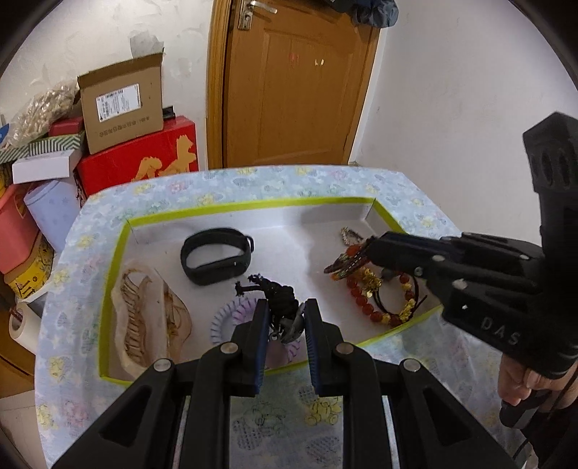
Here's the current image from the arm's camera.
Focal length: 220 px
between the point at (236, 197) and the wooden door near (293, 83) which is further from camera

The wooden door near (293, 83).

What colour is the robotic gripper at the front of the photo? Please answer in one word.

Black

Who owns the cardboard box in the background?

The photo does not show who owns the cardboard box.

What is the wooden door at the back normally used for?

Closing off an opening.

